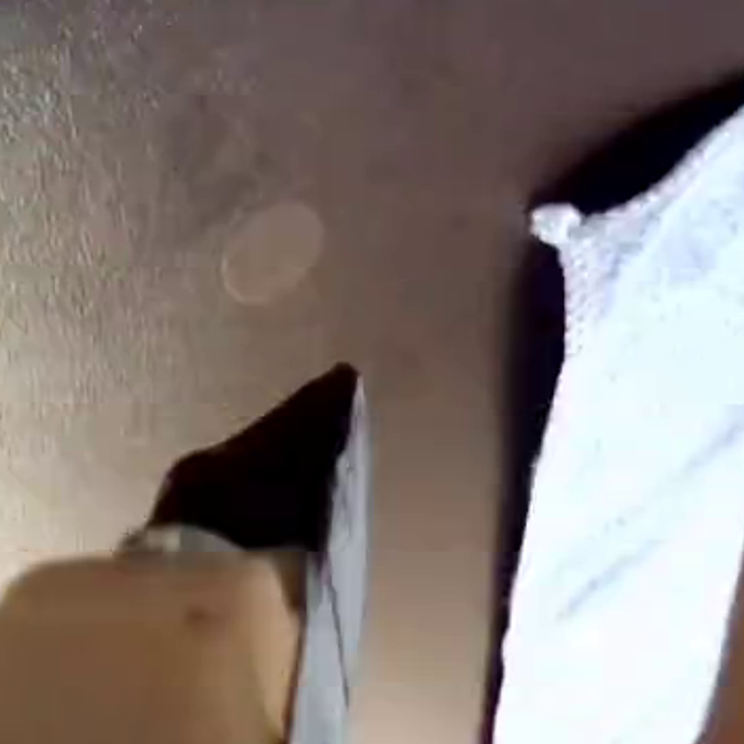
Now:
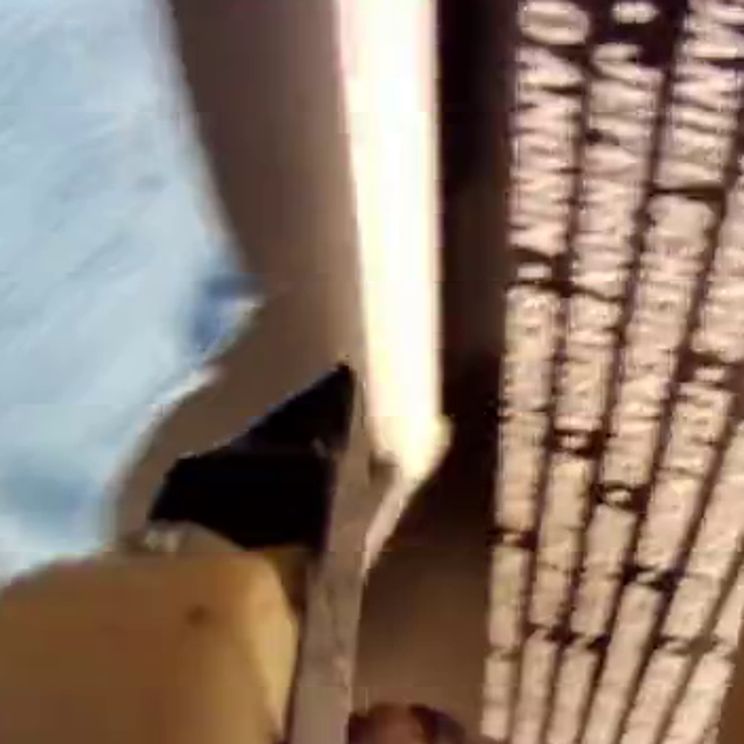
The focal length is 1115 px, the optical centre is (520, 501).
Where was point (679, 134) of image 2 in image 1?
out of view
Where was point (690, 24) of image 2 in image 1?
out of view
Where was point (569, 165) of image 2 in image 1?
out of view
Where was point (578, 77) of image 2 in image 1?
out of view
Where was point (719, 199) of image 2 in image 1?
out of view
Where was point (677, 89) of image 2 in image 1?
out of view
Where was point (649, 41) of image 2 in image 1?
out of view
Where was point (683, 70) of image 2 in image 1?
out of view
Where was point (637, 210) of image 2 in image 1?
out of view
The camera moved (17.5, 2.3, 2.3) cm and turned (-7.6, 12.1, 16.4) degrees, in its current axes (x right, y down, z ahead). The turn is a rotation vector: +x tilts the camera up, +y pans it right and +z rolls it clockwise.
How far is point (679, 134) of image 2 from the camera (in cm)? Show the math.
In image 1: out of view, so can't triangulate
Depth by eye ≈ 61.5 cm
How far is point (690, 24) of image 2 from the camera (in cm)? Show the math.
In image 1: out of view, so can't triangulate
Depth by eye ≈ 55.9 cm
